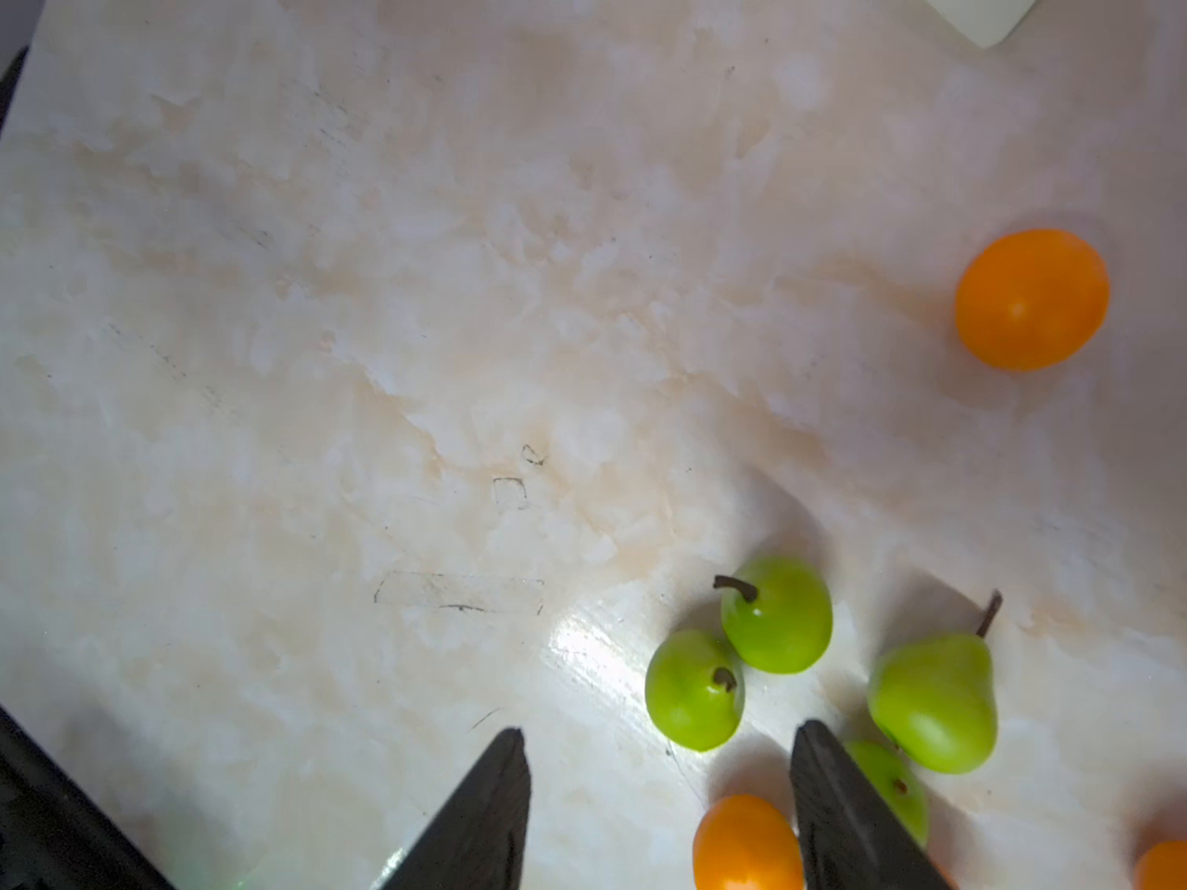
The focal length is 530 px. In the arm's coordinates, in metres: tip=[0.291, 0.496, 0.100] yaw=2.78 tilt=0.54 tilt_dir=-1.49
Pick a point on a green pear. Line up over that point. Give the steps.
Green pear: at (930, 682)
Spot straight below the gripper: (704, 647)
Gap right in the image ≈ 0.058 m
Gap up in the image ≈ -0.004 m
Image right, in the arm's axes = (cos(yaw), sin(yaw)) = (cos(2.78), sin(2.78)) = (-0.935, 0.354)
Image up, in the arm's axes = (-sin(yaw), cos(yaw)) = (-0.354, -0.935)
Move = gap right × image right + gap up × image up = 0.058 × (-0.935, 0.354) + (-0.004) × (-0.354, -0.935) = (-0.053, 0.024) m
New position = tip + move = (0.291, 0.496) + (-0.053, 0.024) = (0.238, 0.520) m
Length of the move = √((-0.053)² + 0.024²) = 0.058 m
Lined up already (within 0.02 m)? 0.058 ≥ 0.02, so no
